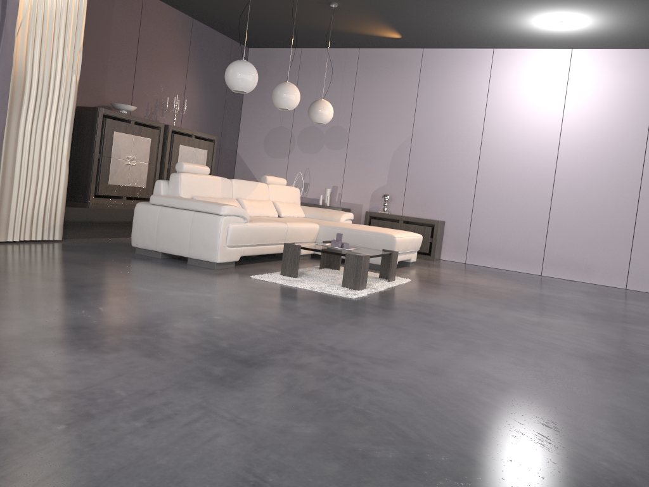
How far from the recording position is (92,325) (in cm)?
252

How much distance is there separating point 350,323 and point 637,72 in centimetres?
587

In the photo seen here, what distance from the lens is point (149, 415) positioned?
1.66 meters

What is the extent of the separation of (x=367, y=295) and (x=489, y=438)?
2428mm

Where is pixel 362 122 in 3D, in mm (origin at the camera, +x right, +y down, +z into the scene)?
(573, -1414, 8537)

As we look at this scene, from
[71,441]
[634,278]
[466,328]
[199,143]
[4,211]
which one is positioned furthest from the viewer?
[199,143]

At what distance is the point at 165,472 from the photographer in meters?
1.35

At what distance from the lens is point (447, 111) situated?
7997 millimetres

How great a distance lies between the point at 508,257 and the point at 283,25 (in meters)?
4.47

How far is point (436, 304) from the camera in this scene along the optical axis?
13.7 feet

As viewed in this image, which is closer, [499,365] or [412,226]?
[499,365]

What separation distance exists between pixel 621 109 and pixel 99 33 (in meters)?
6.46

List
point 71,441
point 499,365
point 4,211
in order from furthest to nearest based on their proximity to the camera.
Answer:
point 4,211, point 499,365, point 71,441

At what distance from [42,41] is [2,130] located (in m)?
0.91

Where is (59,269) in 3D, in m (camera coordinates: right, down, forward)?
(-1.78, 0.36, 3.77)

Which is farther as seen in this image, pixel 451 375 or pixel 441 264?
pixel 441 264

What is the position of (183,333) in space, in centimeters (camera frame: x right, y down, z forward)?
(-65, 54, 258)

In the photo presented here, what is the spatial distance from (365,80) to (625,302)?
15.6 ft

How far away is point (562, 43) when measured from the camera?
7.16 meters

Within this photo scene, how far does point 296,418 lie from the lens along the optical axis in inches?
69.4

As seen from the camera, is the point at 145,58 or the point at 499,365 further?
the point at 145,58

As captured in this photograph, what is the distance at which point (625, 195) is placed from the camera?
7.05m

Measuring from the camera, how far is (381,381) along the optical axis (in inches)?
88.0
